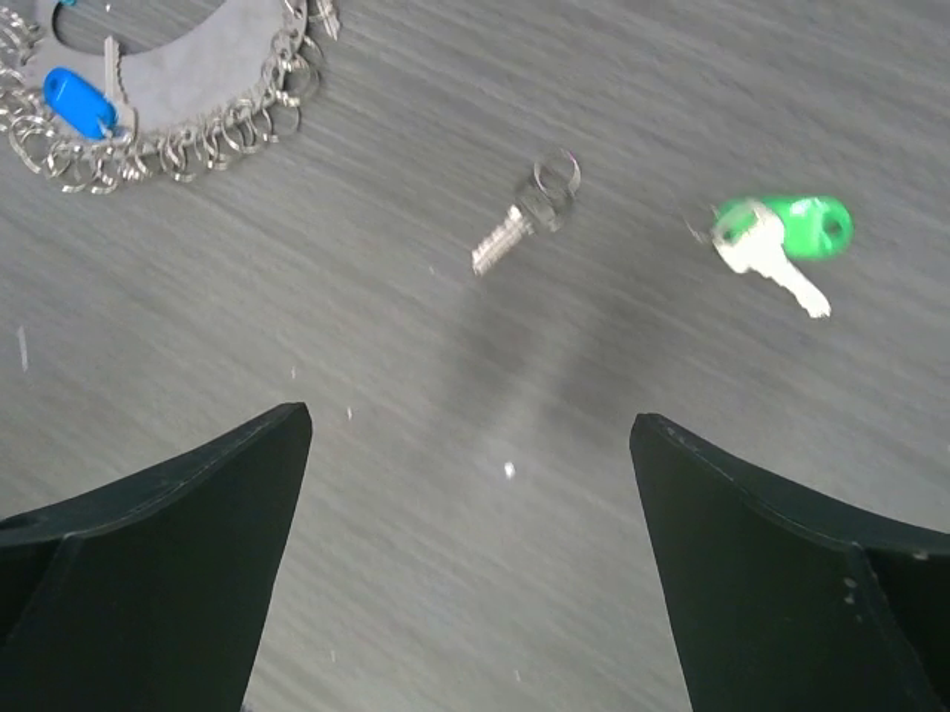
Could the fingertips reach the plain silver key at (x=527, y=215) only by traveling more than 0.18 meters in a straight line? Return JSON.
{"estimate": false}
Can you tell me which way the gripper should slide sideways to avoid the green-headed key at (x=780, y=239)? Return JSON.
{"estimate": "left"}
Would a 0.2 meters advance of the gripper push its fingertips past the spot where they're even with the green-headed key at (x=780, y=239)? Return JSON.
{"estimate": true}
